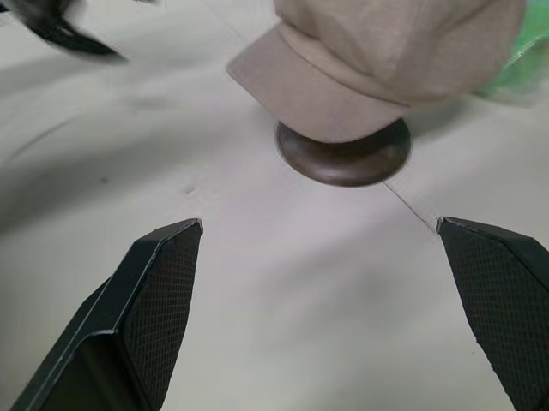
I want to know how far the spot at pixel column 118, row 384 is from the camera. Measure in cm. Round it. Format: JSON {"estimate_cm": 6}
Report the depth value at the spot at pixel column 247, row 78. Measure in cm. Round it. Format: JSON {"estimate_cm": 30}
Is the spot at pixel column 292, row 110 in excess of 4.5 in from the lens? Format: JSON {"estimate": true}
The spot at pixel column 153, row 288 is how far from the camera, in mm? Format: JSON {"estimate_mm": 68}
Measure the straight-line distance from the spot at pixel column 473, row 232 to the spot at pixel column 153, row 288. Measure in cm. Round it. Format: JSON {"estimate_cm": 8}
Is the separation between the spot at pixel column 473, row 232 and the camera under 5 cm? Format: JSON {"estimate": false}
